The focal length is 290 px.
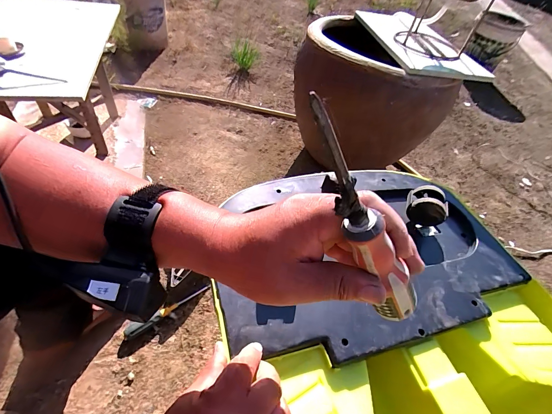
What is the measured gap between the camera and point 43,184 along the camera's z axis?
0.227 meters

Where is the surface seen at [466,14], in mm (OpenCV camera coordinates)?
(1251, -1262, 1908)

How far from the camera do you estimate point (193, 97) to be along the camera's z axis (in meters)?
1.412

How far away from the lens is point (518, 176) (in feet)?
3.944

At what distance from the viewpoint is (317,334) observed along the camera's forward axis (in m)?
0.323

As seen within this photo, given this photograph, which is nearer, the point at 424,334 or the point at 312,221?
the point at 312,221

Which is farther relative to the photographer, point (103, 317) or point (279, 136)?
point (279, 136)

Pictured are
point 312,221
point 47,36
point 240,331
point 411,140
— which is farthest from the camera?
point 47,36

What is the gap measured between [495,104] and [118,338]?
1.924 metres

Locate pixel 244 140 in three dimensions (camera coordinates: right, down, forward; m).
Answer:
(-0.134, -0.283, 1.245)

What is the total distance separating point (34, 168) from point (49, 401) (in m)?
0.596

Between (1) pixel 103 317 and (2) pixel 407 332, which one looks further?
(1) pixel 103 317

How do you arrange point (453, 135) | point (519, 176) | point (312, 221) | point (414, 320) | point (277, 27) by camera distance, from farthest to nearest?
point (277, 27) > point (453, 135) > point (519, 176) > point (414, 320) > point (312, 221)

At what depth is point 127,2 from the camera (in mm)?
1669

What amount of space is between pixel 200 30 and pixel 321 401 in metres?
2.369

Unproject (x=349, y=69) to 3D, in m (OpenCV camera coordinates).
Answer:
(0.201, -0.375, 0.793)

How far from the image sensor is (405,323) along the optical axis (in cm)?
34.1

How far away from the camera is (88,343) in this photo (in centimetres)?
64.1

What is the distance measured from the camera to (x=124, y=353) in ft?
2.178

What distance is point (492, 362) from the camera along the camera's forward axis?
1.136ft

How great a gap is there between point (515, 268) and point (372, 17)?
859 millimetres

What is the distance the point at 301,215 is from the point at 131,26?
6.681 ft

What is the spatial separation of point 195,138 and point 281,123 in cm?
39.1
